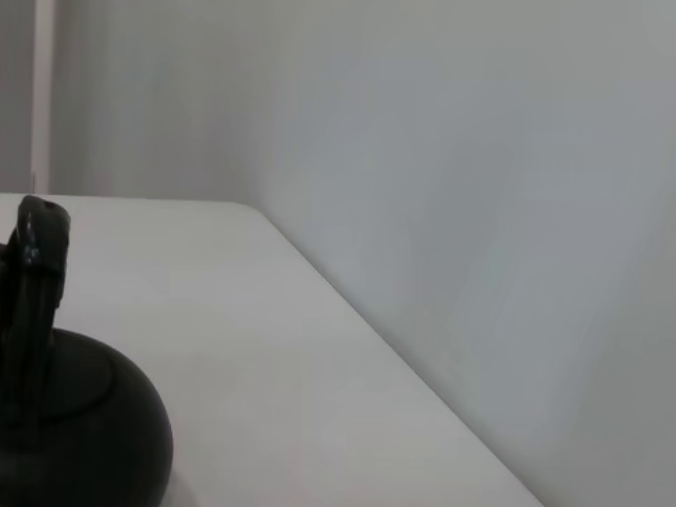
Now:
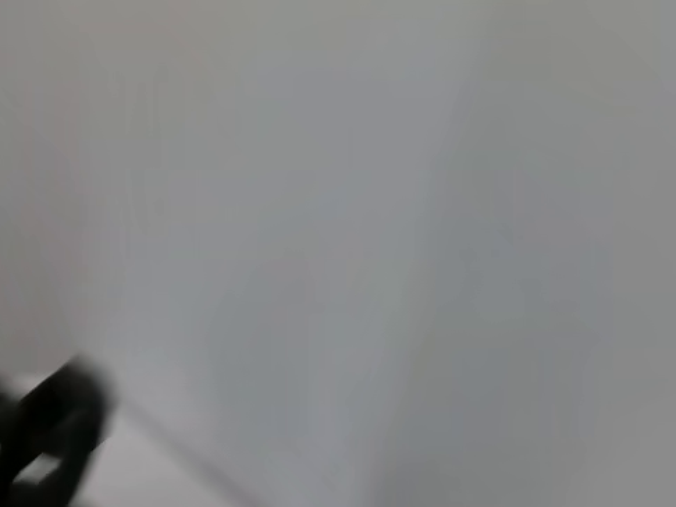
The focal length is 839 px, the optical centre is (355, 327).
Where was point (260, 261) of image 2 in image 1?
[453, 122]
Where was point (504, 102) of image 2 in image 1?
out of view
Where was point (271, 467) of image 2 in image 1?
[427, 345]
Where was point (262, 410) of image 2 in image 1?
[426, 285]
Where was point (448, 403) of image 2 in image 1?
[654, 319]
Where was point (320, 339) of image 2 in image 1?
[509, 221]
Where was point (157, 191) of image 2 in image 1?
[346, 27]
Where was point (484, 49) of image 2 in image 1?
out of view
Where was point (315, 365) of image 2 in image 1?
[497, 248]
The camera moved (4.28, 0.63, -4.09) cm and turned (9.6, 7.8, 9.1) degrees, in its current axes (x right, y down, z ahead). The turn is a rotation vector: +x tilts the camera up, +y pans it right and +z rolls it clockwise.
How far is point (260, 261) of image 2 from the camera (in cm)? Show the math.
In image 1: (453, 122)
Lens distortion: small
Corrected for the turn = (453, 122) rotated by (-9.6, -7.8, -9.1) degrees = (316, 263)
Parallax in x = 316 - 260 = 56 px
Pixels from centre = 316 - 355 = -39 px
Depth = (focal length × move right - pixels from centre × move ahead) / parallax = (839 × 4.28 - (-39) × (-4.09)) / 56 = (3590.92 - 159.51) / 56 = 3431.41 / 56 = 61.3 cm
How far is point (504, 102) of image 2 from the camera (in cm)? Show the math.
In image 1: out of view, so can't triangulate
Estimated depth ≈ 42.8 cm
